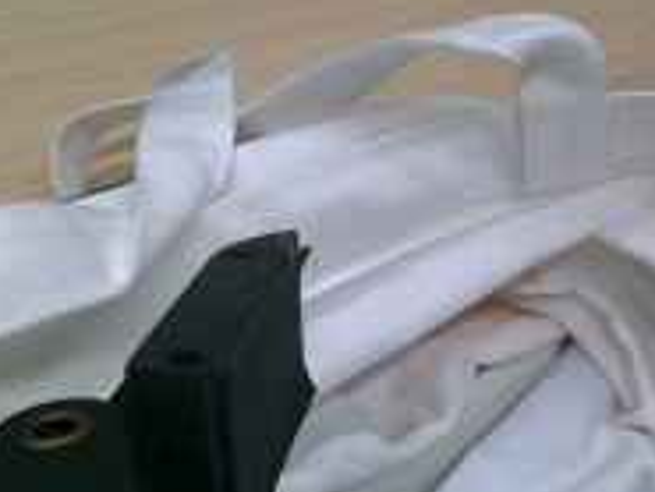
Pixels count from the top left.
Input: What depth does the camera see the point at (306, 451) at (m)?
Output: About 0.208 m
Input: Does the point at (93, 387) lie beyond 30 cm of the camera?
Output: No
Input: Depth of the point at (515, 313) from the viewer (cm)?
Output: About 24.5 cm
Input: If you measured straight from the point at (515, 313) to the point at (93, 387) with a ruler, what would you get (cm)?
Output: About 13.2 cm
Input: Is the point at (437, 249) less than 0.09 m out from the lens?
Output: No
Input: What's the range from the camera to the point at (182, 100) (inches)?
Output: About 8.9 in
